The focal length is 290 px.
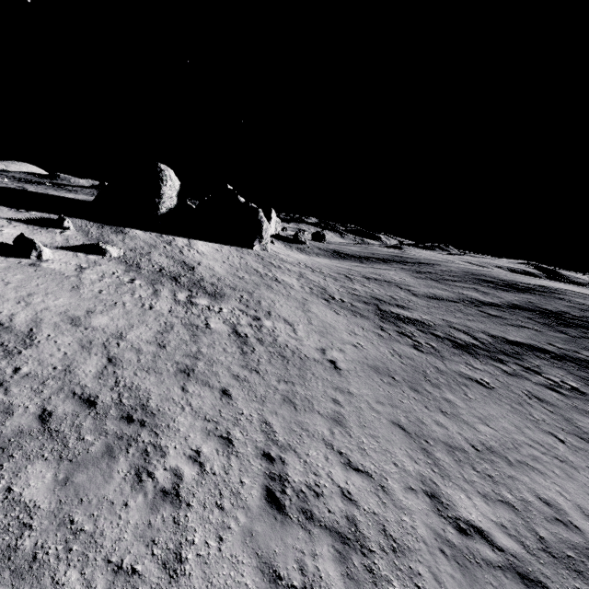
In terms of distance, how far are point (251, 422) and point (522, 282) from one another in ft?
188

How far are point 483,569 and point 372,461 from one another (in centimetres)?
323

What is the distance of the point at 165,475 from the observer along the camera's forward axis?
278 inches

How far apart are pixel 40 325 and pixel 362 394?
1324 centimetres

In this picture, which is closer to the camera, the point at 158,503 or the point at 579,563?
the point at 158,503

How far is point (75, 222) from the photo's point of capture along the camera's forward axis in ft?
81.6

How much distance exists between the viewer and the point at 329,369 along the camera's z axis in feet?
46.5

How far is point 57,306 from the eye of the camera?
519 inches

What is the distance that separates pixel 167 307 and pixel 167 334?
3.24 metres

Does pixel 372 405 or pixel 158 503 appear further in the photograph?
pixel 372 405

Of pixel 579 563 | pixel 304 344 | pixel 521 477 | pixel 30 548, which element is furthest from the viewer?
pixel 304 344

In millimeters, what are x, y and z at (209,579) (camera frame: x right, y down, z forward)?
(-1549, 5184, 5359)

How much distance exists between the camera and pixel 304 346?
16094 millimetres

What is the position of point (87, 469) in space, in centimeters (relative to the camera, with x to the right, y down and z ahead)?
(-472, 400, 673)

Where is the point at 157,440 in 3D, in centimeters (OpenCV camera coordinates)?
(-370, 395, 797)

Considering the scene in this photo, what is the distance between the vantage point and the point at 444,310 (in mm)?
29484

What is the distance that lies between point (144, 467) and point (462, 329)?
24953 millimetres

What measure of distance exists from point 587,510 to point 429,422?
4.63 m

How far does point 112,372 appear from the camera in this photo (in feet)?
33.5

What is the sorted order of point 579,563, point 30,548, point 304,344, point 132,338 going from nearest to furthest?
1. point 30,548
2. point 579,563
3. point 132,338
4. point 304,344

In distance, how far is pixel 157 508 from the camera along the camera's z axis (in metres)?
6.30

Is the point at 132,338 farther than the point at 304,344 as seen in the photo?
No

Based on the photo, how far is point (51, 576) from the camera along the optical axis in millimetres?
4871
